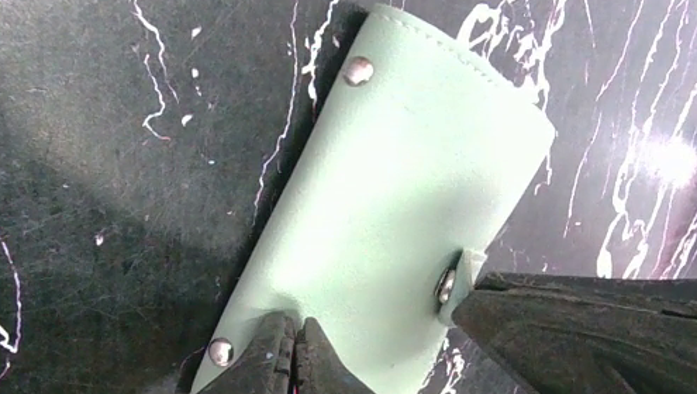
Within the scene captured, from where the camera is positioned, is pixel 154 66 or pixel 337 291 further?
pixel 337 291

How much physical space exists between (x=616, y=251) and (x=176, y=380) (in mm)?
251

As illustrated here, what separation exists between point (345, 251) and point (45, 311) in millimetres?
67

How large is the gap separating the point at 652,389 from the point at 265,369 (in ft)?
0.277

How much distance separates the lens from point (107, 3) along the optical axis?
104 millimetres

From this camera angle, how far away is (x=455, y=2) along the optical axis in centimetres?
16.8

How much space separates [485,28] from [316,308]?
94 millimetres

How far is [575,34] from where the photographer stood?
21.6 cm

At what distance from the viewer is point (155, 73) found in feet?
0.375

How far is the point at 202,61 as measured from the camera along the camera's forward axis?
0.395ft

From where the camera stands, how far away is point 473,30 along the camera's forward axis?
17.7 centimetres

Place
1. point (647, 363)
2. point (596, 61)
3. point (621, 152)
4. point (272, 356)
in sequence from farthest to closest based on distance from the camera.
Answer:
point (621, 152) → point (596, 61) → point (647, 363) → point (272, 356)

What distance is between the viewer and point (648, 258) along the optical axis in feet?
1.176

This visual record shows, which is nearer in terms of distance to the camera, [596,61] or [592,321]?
[592,321]

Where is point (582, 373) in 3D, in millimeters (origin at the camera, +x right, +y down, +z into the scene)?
(53, 40, 139)

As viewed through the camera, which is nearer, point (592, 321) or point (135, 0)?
point (135, 0)

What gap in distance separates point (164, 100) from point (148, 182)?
0.054ft

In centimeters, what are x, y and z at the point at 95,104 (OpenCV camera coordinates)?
(-4.6, -1.7, 10.8)

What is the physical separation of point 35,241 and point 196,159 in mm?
36

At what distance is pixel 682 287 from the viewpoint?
135 mm

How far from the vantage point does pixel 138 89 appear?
0.113 m

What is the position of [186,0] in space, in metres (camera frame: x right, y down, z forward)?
(-0.030, -0.036, 0.114)

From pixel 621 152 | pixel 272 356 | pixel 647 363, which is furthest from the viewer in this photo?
pixel 621 152
